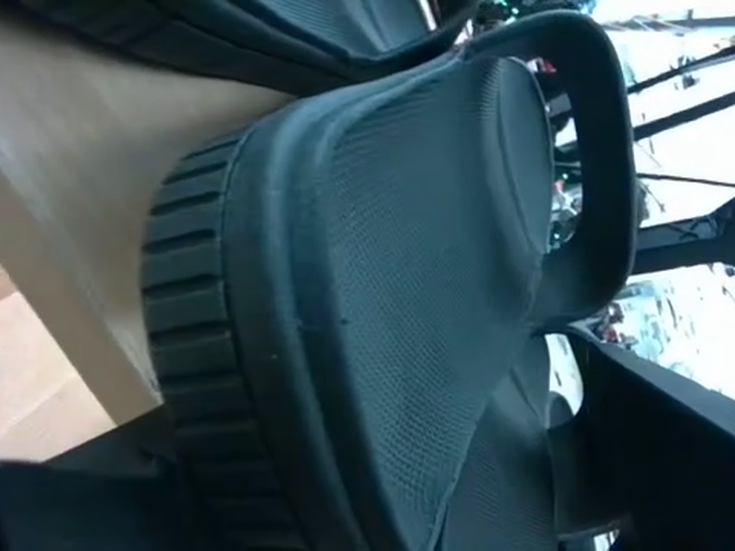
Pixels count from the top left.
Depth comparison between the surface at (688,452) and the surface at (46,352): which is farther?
The surface at (46,352).
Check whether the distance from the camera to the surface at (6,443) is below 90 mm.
No.
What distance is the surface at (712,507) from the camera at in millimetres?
64 mm.
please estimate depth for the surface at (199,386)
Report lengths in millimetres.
62 mm.
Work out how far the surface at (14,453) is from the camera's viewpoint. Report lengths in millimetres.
196 mm.
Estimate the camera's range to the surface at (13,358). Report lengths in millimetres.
205 mm.
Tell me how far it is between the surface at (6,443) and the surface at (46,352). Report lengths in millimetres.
38 mm.
